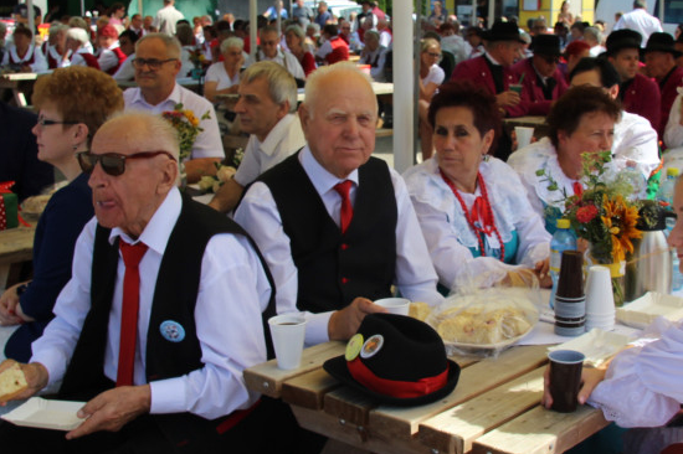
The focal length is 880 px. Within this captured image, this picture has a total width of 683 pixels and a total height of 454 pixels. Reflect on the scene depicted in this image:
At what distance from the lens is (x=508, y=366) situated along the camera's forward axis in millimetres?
2417

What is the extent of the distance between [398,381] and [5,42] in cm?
1722

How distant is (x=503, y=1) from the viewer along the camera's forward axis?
101ft

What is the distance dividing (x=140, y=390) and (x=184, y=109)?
3069 millimetres

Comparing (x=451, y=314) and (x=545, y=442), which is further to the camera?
(x=451, y=314)

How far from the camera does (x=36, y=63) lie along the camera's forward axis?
15114mm

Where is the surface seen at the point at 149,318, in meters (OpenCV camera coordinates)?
(-0.56, 0.27, 2.63)

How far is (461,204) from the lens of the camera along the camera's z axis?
11.9ft

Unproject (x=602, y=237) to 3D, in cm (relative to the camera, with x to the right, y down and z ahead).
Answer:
(85, 3, 280)

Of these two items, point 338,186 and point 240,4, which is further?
point 240,4

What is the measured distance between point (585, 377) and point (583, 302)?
1.50 feet

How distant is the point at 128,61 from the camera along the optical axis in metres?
12.1

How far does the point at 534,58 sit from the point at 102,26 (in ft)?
32.0

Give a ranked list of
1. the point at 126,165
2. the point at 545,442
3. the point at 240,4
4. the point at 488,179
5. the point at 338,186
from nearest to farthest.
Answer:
the point at 545,442
the point at 126,165
the point at 338,186
the point at 488,179
the point at 240,4

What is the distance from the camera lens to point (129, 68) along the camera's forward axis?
1224 cm

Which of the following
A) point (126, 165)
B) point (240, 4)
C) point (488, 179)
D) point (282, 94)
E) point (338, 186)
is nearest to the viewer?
point (126, 165)

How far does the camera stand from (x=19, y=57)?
15302mm

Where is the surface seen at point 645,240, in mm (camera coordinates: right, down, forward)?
(1052, 45, 2988)

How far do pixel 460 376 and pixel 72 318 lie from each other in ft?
4.20

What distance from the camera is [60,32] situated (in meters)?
15.5

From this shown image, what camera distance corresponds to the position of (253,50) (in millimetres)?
10979

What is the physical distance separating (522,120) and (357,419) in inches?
230

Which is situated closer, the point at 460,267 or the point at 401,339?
the point at 401,339
